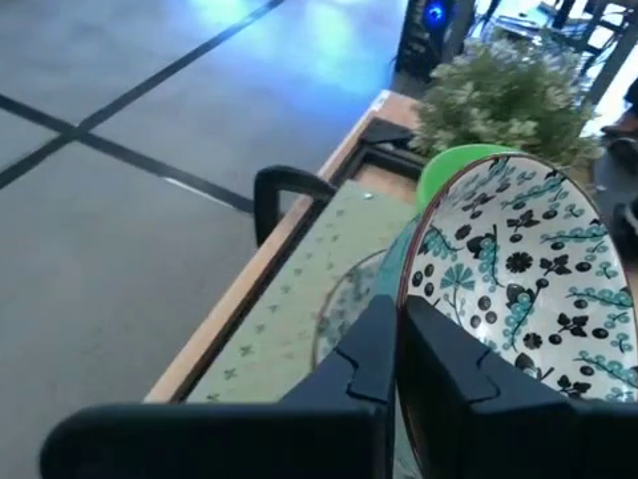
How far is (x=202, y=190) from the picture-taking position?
1.509 metres

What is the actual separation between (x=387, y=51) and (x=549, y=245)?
2.414 m

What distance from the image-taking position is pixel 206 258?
1.320 m

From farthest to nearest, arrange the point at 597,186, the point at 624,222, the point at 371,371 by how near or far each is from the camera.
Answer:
the point at 597,186 > the point at 624,222 > the point at 371,371

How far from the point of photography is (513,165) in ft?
0.448

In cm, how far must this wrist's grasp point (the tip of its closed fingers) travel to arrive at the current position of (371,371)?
4.3

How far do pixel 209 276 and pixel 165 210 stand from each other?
0.307 m

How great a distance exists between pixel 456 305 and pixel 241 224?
130.4cm

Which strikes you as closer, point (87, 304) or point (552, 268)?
point (552, 268)

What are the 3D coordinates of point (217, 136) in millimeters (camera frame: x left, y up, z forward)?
(387, 398, 1712)

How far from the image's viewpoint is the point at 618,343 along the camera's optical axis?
144mm

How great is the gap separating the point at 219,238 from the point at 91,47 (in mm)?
1352

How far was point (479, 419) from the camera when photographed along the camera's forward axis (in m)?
0.053

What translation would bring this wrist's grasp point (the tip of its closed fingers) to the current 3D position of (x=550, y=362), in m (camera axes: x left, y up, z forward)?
(-0.066, -0.026, 0.045)

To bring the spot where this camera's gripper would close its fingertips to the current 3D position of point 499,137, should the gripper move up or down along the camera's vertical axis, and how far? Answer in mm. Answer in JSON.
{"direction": "up", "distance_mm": 106}

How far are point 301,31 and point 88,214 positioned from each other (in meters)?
1.569

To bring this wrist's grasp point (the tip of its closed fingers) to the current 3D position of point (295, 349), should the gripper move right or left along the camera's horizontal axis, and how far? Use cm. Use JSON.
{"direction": "left", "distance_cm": 3.4}

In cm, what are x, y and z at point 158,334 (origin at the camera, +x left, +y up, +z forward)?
(40.7, -24.4, 114.4)

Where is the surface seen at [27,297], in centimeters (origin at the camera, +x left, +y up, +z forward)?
(76.1, -15.2, 119.8)

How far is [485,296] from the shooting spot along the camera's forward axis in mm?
156

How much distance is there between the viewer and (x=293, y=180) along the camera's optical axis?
19.26 inches

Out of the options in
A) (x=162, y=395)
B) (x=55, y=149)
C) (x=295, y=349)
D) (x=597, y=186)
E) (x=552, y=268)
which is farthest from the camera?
(x=55, y=149)

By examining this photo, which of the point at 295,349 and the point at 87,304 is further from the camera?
the point at 87,304

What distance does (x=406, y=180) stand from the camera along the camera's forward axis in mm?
545

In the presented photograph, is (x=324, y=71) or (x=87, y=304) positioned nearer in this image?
(x=87, y=304)

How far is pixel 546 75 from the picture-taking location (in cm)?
34.4

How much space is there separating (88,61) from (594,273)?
2.308 m
